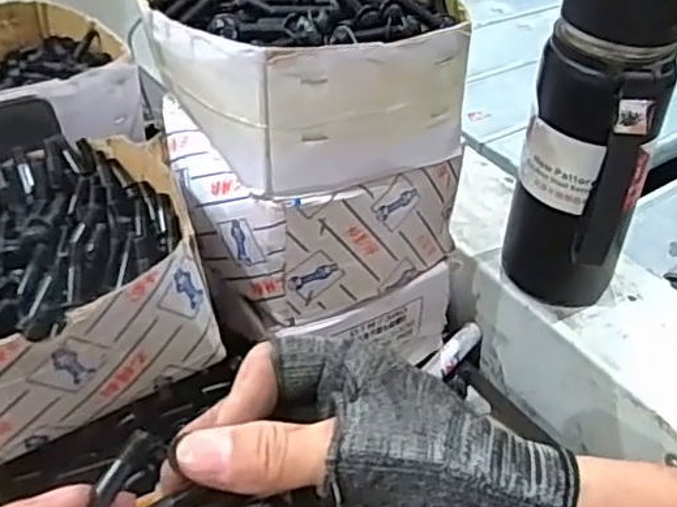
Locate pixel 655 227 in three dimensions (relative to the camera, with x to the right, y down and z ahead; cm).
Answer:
(25.9, -2.1, 57.5)

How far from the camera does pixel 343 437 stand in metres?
0.261

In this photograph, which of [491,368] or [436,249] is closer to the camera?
[436,249]

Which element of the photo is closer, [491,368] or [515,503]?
[515,503]

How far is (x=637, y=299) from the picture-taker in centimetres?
48.3

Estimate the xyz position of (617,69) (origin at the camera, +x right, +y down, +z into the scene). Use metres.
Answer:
(0.142, -0.093, 0.355)

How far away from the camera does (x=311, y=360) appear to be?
300 millimetres

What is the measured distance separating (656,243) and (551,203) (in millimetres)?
194

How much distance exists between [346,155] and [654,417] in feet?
0.767

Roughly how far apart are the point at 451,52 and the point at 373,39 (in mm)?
48

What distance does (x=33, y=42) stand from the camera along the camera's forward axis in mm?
659

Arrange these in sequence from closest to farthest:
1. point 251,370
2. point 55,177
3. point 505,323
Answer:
point 251,370 → point 55,177 → point 505,323

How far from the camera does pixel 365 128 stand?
0.371 metres

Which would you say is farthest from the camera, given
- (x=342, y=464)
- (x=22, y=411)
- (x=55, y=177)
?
(x=55, y=177)

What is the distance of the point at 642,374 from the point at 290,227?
22.9cm

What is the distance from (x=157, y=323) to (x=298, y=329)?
3.62 inches

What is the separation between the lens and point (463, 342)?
516 millimetres

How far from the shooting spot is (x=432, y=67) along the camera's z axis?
37.0 centimetres

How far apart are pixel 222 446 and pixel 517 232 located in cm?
26.8

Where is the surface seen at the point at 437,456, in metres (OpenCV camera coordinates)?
(0.036, 0.070, 0.260)

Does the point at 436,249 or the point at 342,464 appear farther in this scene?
the point at 436,249

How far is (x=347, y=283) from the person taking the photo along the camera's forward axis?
42.6 cm

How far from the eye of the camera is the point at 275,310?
1.402ft
